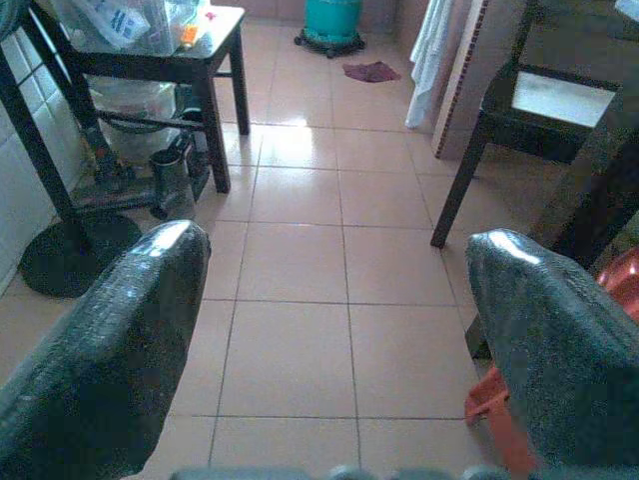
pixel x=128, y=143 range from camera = 47.0 inches
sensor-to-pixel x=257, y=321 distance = 38.0 inches
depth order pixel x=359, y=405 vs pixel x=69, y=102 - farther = pixel x=69, y=102
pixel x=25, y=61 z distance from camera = 39.3 inches
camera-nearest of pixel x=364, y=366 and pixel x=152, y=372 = pixel x=152, y=372
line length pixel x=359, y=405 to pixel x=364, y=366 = 3.4 inches
